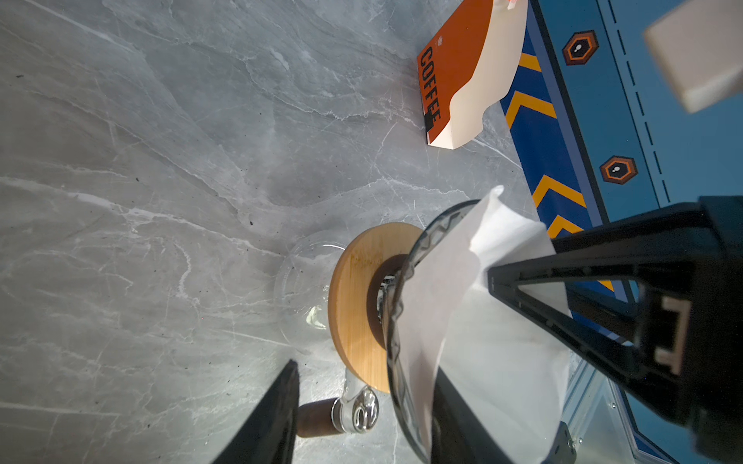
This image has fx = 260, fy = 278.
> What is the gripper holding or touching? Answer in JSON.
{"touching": "white paper filter"}
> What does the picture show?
Black gripper fingers are at a white paper filter in a glass coffee maker with a wooden collar, on a grey marbled surface with an orange and white box nearby.
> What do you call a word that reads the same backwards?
A palindrome
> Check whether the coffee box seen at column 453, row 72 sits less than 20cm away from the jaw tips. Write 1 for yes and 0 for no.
0
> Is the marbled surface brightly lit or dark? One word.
Bright
